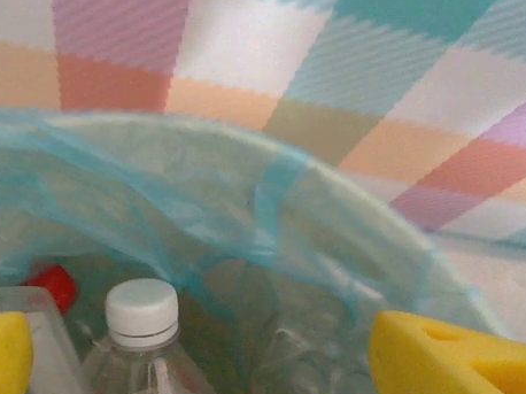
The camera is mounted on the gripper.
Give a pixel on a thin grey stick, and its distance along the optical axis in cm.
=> Thin grey stick not found
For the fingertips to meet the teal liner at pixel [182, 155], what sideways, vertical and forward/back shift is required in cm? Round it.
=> 1 to the left, then 0 up, then 8 forward
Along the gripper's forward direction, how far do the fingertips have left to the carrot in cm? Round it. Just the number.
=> Carrot not visible
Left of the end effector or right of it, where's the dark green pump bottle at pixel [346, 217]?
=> Not visible
